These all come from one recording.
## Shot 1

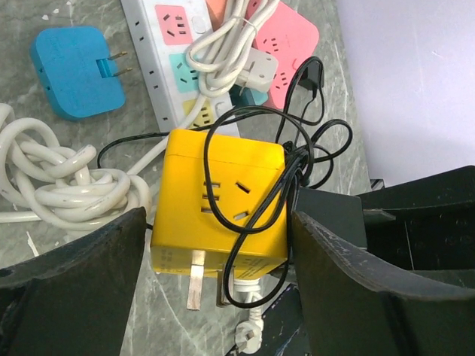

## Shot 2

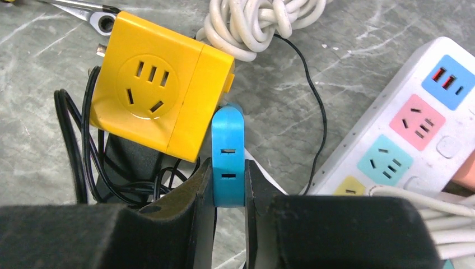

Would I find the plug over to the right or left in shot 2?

Left

